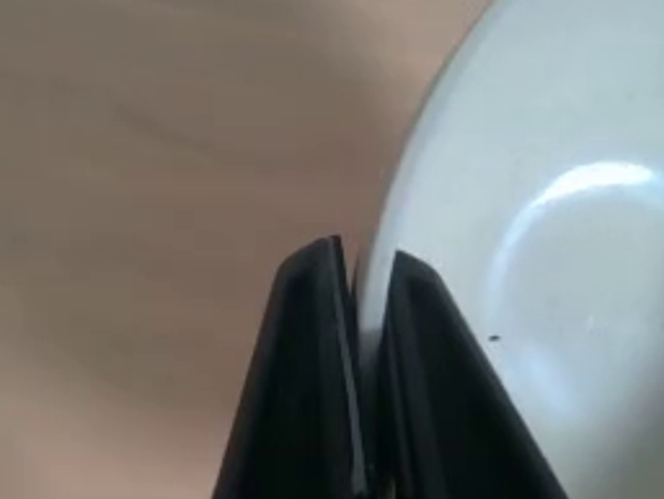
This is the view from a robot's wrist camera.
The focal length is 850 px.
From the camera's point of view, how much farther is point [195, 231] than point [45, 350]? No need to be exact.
About 25 millimeters.
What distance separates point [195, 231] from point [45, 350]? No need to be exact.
About 44 millimeters.
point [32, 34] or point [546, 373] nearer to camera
Point [546, 373].
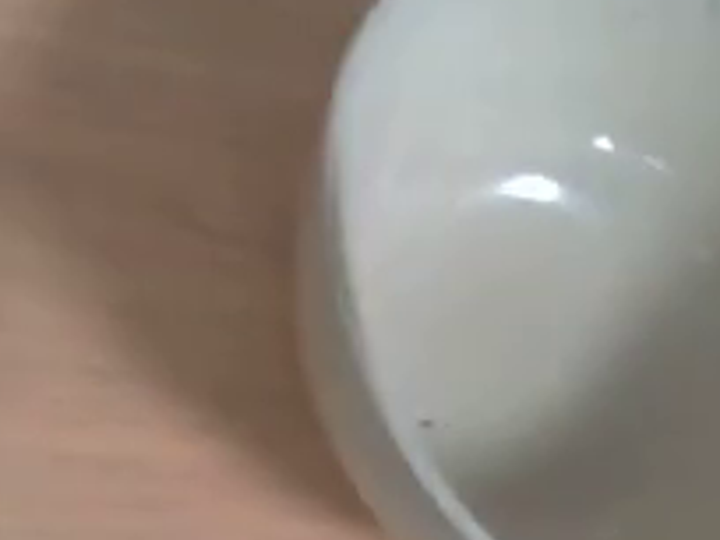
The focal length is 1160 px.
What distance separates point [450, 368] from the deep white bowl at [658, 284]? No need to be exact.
About 51 millimeters.
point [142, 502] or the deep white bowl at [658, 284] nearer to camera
Point [142, 502].
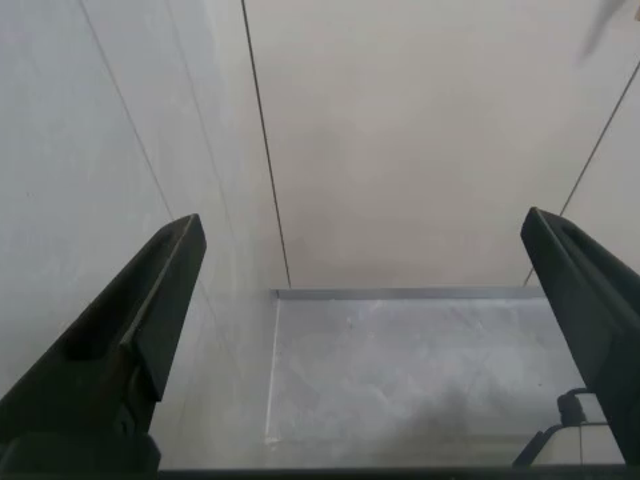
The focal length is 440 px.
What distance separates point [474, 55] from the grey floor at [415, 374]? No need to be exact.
About 503 millimeters.
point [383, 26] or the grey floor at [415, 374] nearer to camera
Point [383, 26].
